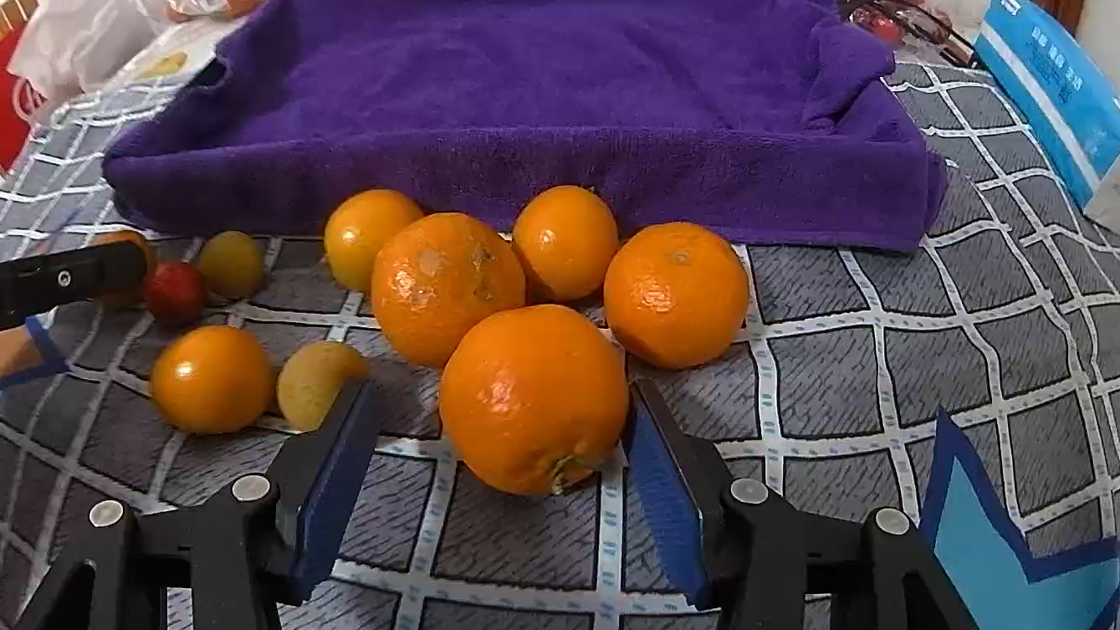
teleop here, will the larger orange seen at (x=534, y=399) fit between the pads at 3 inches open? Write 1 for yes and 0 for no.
1
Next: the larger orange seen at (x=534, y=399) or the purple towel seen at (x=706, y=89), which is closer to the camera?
The larger orange.
